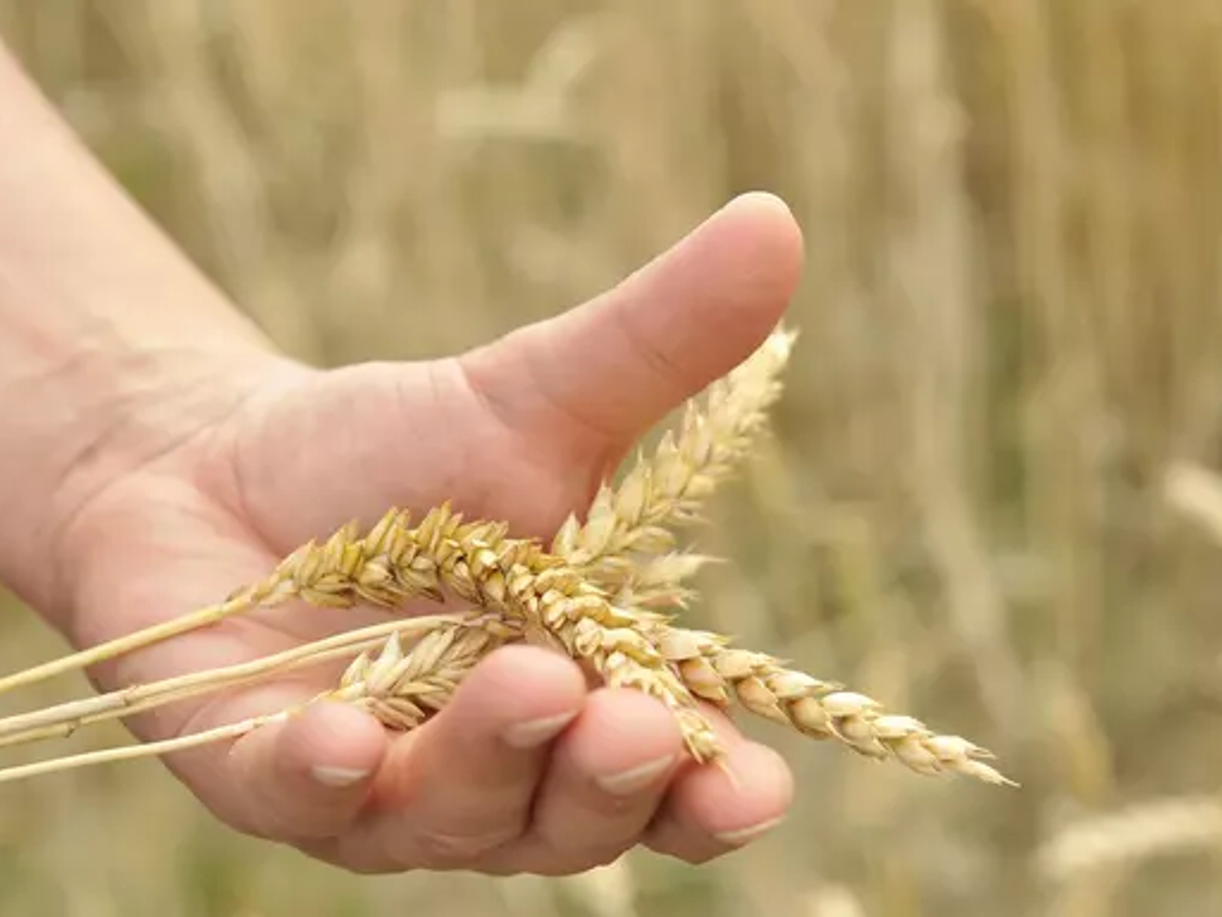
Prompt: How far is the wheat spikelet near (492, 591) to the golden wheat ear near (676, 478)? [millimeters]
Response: 51

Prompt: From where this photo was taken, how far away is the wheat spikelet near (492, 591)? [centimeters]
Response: 47

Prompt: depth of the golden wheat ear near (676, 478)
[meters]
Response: 0.50

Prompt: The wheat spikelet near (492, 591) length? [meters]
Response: 0.08

